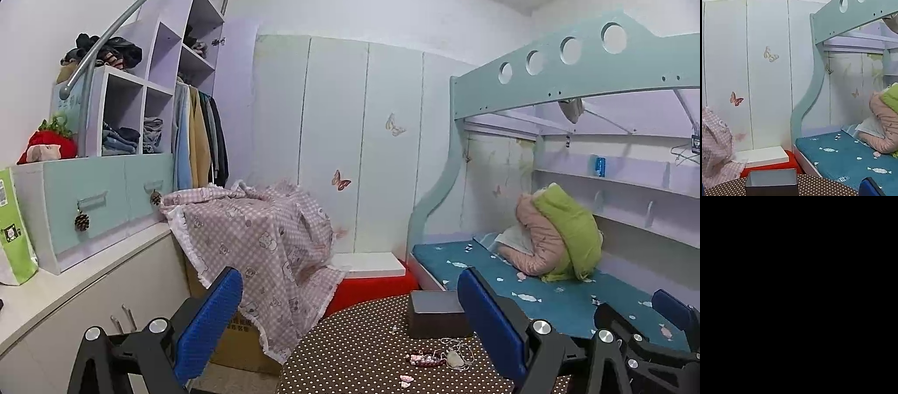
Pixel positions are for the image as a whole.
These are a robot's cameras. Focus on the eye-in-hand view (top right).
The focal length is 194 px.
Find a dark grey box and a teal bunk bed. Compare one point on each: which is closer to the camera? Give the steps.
Dark grey box: at (771, 191), depth ≈ 48.8 cm
Teal bunk bed: at (891, 177), depth ≈ 102.6 cm
Comparison: 48.8 < 102.6
Closer: dark grey box
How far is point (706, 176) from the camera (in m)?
1.223
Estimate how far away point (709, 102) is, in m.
1.670
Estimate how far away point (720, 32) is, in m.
1.555
